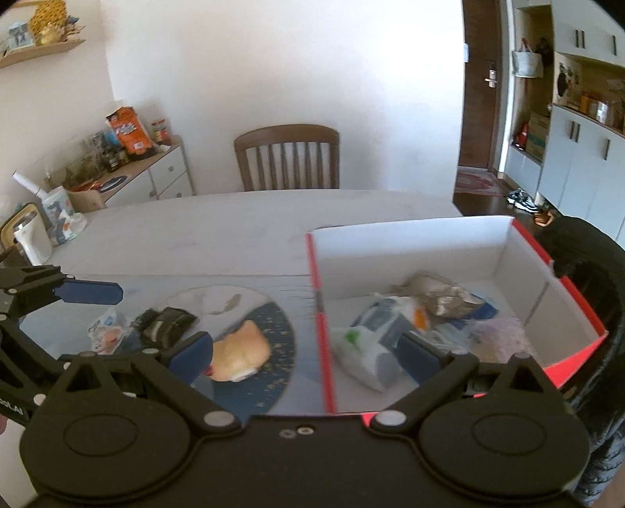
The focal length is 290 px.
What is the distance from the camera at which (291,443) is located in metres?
0.050

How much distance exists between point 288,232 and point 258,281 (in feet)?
0.527

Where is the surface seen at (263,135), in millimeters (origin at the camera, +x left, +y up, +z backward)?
(177, 538, -1094)

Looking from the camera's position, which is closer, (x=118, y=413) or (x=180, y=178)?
(x=118, y=413)

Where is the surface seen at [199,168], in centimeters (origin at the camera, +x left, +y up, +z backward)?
(48.2, 45.4, -121.2)

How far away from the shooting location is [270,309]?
0.358m

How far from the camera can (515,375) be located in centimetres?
6.9

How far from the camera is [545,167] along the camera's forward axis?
172.1cm

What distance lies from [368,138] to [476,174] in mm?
2024

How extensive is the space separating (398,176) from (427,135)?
237mm

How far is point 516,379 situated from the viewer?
2.71 inches

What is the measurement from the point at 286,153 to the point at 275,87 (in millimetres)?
286

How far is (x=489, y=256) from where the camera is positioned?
34.4 cm

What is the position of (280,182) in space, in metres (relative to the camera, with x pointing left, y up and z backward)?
(0.114, 0.373, -1.236)

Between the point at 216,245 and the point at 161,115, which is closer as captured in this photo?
the point at 216,245

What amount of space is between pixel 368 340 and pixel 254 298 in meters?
0.171

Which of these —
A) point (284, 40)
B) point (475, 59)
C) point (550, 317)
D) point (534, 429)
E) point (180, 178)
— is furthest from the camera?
point (475, 59)

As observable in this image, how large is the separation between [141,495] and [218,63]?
126.5 cm

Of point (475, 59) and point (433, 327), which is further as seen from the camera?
point (475, 59)

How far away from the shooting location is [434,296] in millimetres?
303

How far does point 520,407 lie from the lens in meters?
0.051

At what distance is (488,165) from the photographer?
251.4cm

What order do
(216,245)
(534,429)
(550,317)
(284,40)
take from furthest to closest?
1. (284,40)
2. (216,245)
3. (550,317)
4. (534,429)
